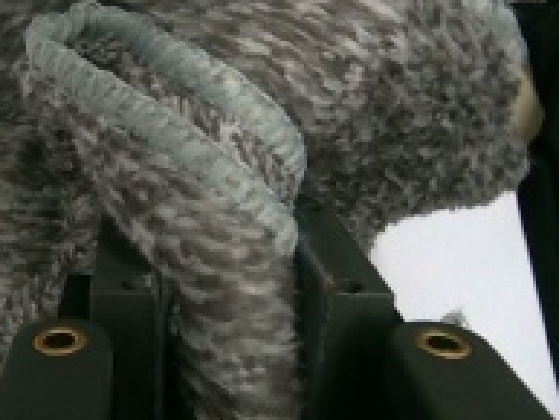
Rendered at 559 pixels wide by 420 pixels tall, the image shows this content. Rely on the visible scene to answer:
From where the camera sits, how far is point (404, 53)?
9.3 cm

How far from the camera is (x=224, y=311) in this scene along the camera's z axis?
0.262 ft

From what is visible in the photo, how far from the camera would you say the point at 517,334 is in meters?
0.200

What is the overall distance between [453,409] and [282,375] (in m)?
0.023

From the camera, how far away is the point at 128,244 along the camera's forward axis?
84mm

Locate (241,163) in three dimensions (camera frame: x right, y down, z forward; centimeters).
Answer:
(-0.5, -0.6, 8.1)

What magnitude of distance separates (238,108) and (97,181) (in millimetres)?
21

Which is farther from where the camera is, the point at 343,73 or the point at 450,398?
the point at 343,73

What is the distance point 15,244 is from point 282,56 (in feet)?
0.208

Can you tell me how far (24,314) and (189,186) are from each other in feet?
0.179

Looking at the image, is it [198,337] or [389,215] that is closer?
[198,337]

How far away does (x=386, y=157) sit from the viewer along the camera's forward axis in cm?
10.5

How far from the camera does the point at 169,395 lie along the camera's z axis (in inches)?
3.46

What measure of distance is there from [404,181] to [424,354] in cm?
4.4

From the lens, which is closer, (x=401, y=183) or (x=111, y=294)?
(x=111, y=294)

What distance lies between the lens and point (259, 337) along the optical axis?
81 mm

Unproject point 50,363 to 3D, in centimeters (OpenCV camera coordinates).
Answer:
(-2.5, 1.7, 6.5)

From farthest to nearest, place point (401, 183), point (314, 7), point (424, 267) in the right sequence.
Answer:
point (424, 267)
point (401, 183)
point (314, 7)

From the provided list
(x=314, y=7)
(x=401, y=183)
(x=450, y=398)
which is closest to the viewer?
(x=450, y=398)

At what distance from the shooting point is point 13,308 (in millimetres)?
114

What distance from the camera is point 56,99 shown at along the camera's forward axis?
0.079 metres

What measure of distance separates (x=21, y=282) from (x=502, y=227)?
149 mm

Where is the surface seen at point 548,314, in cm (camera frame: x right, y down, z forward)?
(11.0, 4.3, 28.9)
